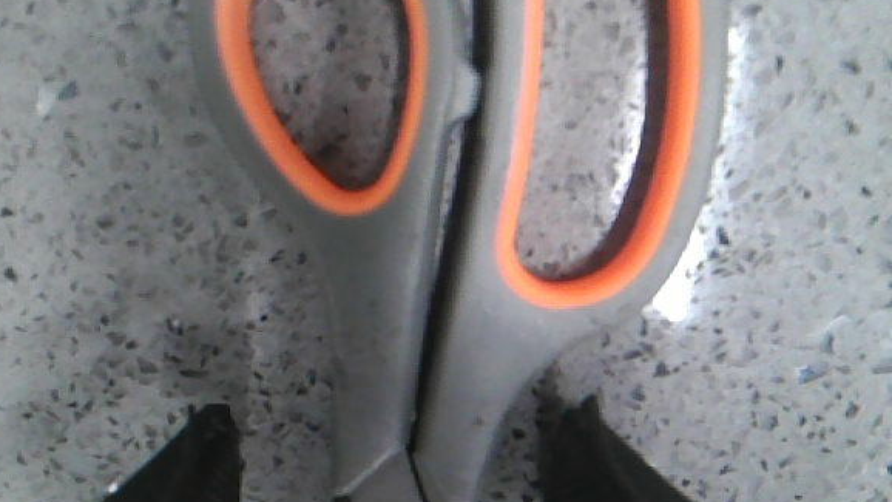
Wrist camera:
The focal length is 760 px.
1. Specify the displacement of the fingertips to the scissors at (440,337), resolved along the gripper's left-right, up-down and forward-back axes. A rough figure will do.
right 7 mm, up 17 mm and forward 7 mm
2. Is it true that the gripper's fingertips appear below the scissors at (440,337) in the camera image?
yes
